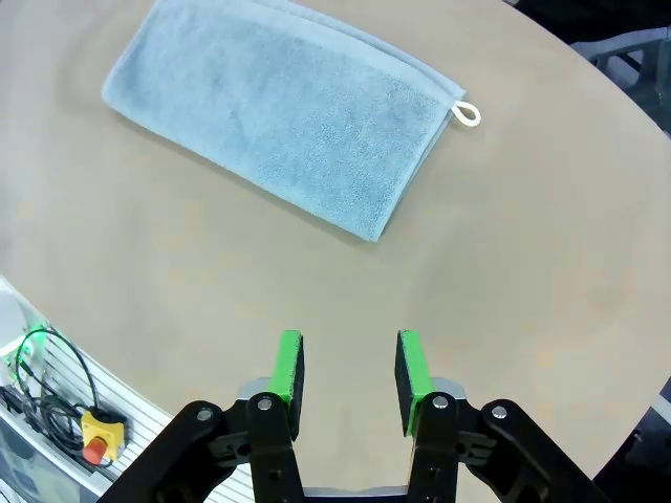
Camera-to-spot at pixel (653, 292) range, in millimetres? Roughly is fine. 339 mm
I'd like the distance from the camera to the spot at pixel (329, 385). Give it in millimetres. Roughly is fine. 384 mm
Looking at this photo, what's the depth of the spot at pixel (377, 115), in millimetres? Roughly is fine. 335 mm
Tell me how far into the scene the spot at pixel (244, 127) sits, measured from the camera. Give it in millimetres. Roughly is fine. 346 mm
